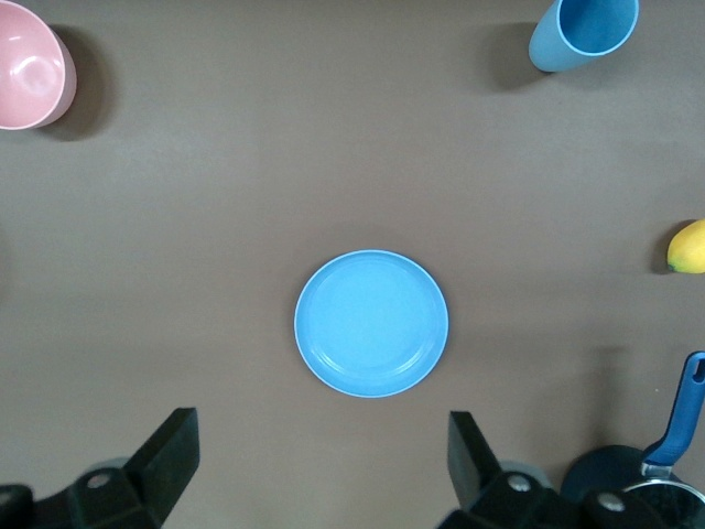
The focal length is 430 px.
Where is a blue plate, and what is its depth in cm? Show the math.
Position in the image: (370, 320)
Opposite edges: (294, 324), (447, 324)
Span in the image = 447 - 294 = 153 px
Physical span ≈ 20.0 cm
Depth = focal length · physical span / span in the image = 430 · 20.0 / 153 = 56.2 cm
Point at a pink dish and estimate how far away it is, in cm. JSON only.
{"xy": [38, 71], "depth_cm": 51.7}
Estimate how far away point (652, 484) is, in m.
0.512
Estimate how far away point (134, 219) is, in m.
0.553
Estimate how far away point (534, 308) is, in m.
0.565
